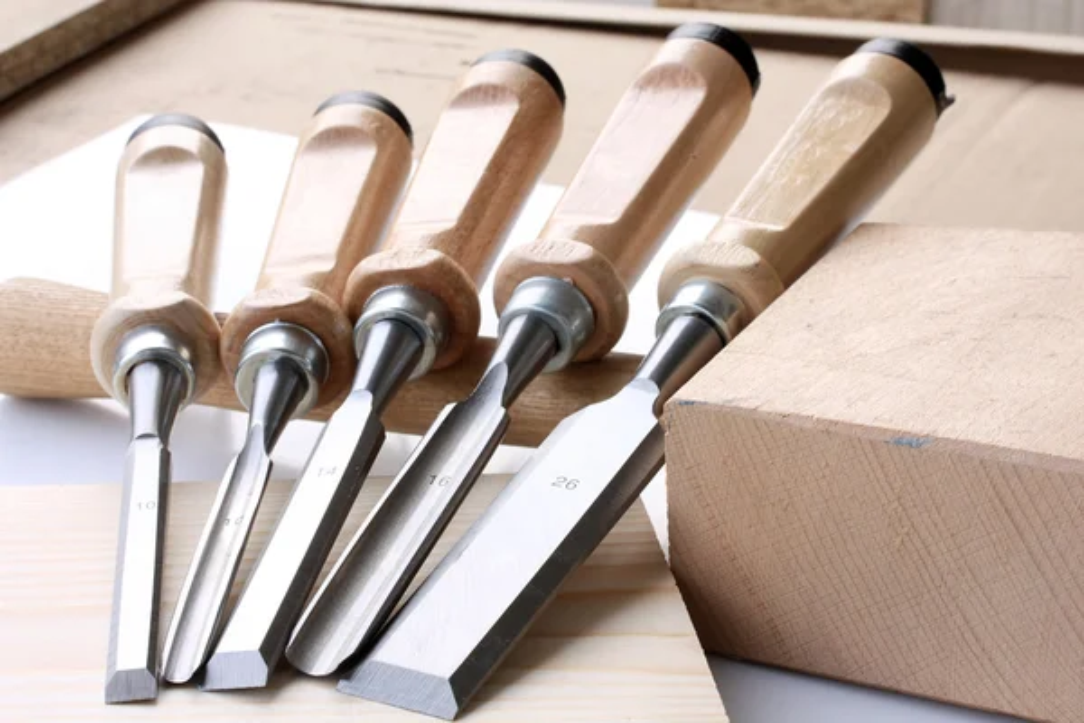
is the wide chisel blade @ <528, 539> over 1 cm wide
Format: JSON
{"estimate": true}
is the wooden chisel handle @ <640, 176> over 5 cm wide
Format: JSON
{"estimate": false}
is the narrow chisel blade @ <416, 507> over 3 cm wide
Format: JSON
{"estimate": false}
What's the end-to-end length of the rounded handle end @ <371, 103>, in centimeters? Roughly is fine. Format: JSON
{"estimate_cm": 2}
